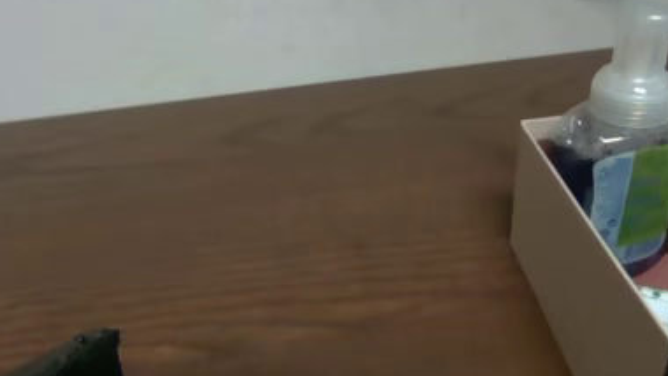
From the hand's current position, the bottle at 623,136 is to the right.
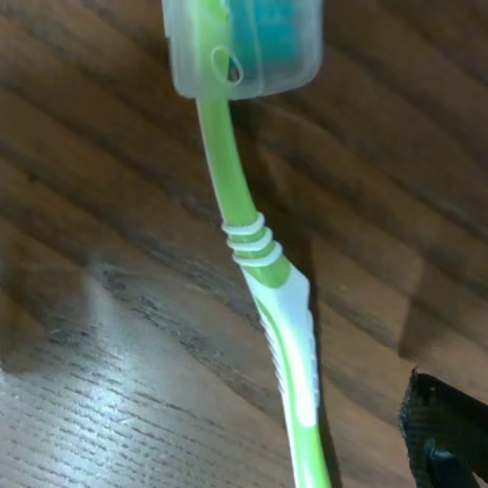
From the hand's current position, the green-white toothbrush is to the right.
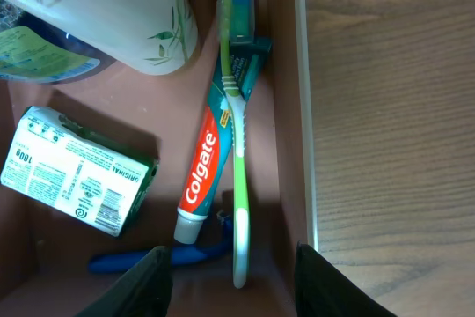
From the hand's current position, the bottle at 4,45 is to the left.
